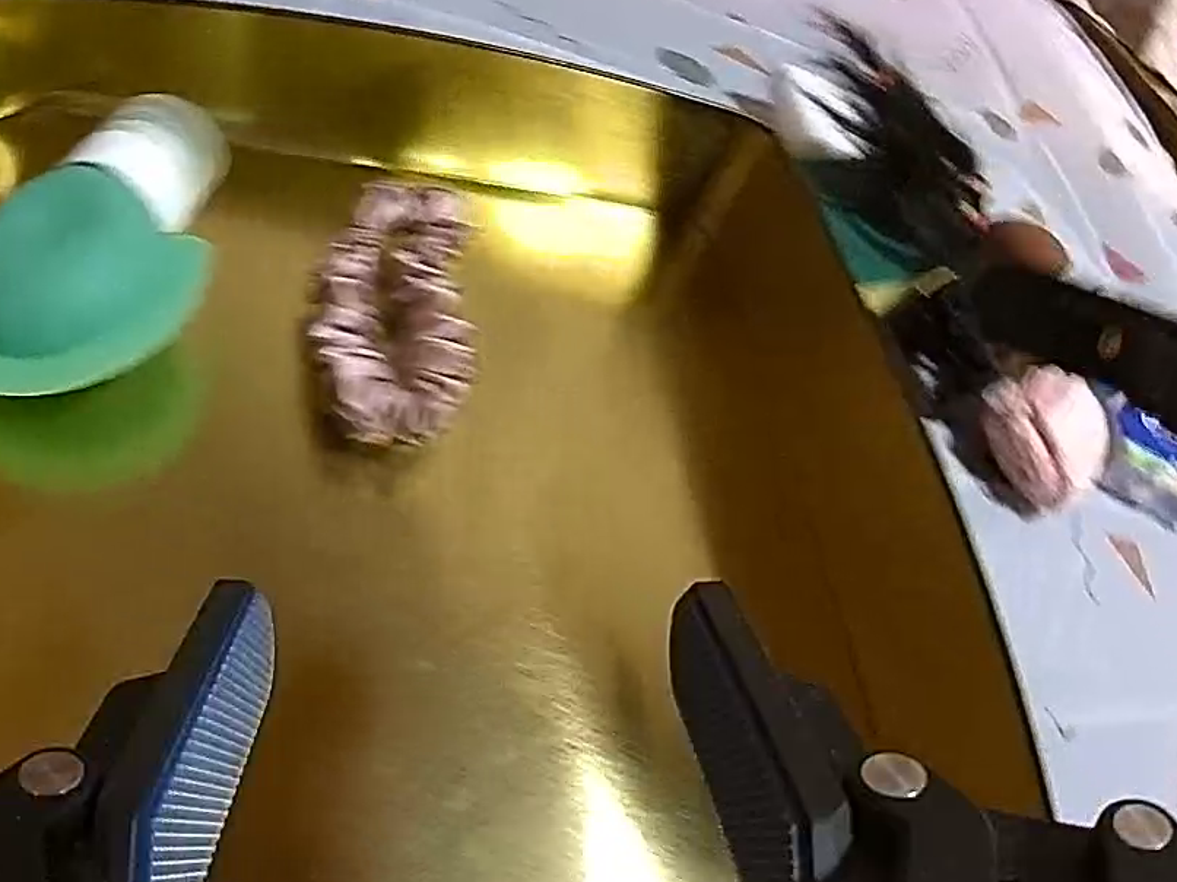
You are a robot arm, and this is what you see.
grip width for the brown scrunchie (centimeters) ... 4.0
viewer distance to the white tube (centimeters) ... 22.0
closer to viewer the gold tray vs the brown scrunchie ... gold tray
